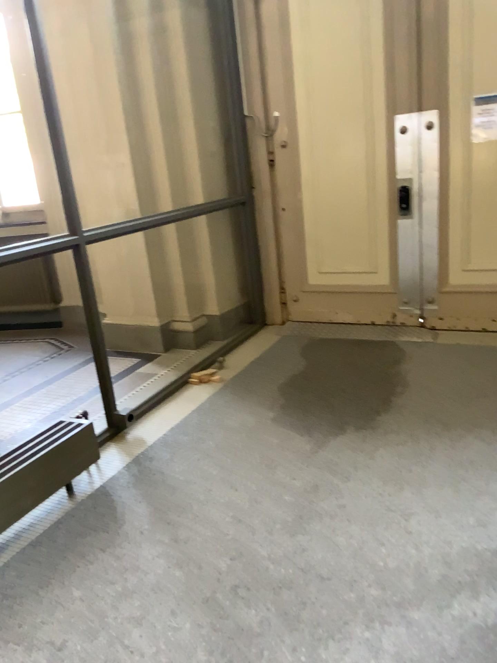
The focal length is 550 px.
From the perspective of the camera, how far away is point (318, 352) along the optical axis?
4172 mm

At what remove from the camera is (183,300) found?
458 cm

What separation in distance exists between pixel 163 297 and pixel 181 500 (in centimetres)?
226

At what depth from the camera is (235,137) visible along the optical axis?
4.55 m

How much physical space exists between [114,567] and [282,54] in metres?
3.76

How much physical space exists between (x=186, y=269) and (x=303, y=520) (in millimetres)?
2732

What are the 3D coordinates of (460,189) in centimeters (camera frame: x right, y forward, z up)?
(150, 391, 100)

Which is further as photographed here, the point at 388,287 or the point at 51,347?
the point at 51,347

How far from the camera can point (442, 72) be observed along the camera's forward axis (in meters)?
3.74

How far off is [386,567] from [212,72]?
3821 millimetres

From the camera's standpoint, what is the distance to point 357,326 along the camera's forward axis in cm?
455

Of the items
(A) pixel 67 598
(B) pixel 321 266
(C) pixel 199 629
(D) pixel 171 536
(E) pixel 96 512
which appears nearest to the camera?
(C) pixel 199 629

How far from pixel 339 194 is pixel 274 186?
22.2 inches

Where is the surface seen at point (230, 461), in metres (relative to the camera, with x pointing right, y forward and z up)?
(-0.10, 2.78, -0.66)

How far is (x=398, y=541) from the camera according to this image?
2.09 meters

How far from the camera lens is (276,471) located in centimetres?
265

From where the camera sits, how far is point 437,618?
5.69 feet

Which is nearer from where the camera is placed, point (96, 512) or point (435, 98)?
point (96, 512)

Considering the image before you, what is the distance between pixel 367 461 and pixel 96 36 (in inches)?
138

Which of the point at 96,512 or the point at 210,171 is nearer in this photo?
the point at 96,512

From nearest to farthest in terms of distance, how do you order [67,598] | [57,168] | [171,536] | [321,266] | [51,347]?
1. [67,598]
2. [171,536]
3. [57,168]
4. [321,266]
5. [51,347]

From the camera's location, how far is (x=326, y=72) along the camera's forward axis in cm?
409

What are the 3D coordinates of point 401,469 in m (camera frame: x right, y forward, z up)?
(0.70, 2.55, -0.64)
